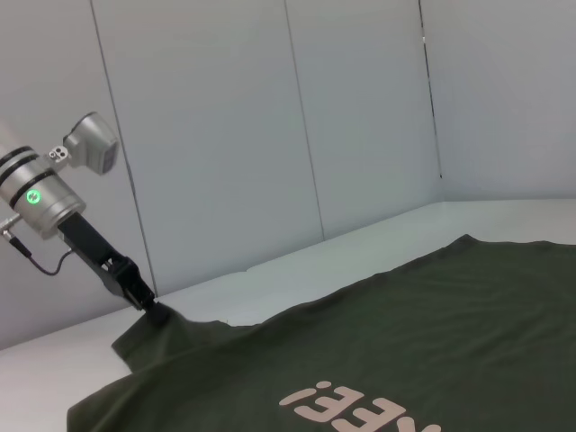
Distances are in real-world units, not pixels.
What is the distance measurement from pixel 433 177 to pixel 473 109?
0.199 m

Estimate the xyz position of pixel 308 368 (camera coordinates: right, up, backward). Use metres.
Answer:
(0.015, -0.144, -0.524)

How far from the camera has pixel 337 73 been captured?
47.88 inches

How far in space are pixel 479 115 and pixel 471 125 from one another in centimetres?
3.2

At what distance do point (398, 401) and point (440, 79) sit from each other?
106.7cm

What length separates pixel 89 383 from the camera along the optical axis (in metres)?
0.601

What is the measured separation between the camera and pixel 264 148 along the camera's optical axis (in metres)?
1.109

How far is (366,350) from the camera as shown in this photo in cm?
54.0

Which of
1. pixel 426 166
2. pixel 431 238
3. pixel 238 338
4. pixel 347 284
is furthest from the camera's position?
pixel 426 166

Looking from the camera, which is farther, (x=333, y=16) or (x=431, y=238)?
(x=333, y=16)

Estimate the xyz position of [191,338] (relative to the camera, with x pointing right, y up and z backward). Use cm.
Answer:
(-12.1, -14.4, -65.0)

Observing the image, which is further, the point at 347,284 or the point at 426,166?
the point at 426,166

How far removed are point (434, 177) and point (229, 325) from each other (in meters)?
0.867

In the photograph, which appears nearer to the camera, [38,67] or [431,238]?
[38,67]

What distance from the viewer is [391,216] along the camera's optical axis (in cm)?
132.2

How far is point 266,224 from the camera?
111.1cm

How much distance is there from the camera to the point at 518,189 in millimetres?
1226

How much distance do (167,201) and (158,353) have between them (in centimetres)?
41.2

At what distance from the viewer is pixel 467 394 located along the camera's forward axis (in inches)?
16.68

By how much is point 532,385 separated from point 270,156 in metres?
0.778

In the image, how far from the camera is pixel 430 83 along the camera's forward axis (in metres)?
1.370

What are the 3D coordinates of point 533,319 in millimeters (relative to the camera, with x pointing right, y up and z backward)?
(238, -100, -546)

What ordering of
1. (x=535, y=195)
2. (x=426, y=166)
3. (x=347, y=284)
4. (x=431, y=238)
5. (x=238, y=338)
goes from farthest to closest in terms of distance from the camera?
(x=426, y=166)
(x=535, y=195)
(x=431, y=238)
(x=347, y=284)
(x=238, y=338)
